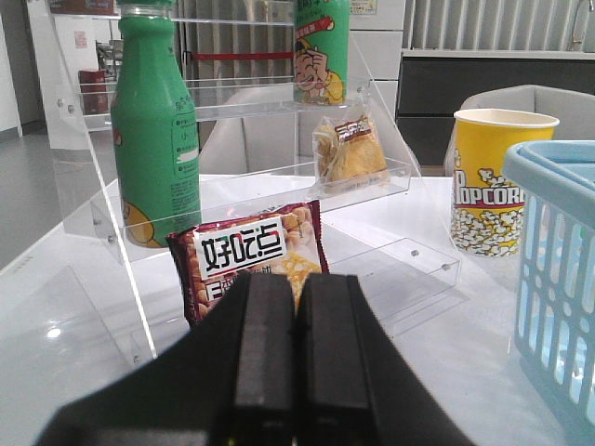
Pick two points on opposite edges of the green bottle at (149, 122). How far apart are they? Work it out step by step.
Real size ≈ 6.3 cm
Edge pixels: (112, 126), (195, 118)
Size in the image = √((195 − 112)² + (126 − 118)²) = 83 px
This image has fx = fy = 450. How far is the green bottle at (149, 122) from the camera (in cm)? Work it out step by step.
Distance from the camera = focal length × real size / size in the image = 450 × 6.3 / 83 = 34.2 cm
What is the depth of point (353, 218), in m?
0.715
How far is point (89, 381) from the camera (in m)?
0.372
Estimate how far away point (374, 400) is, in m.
0.070
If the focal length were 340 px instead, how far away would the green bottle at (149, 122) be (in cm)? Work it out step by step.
Distance from the camera = focal length × real size / size in the image = 340 × 6.3 / 83 = 25.8 cm
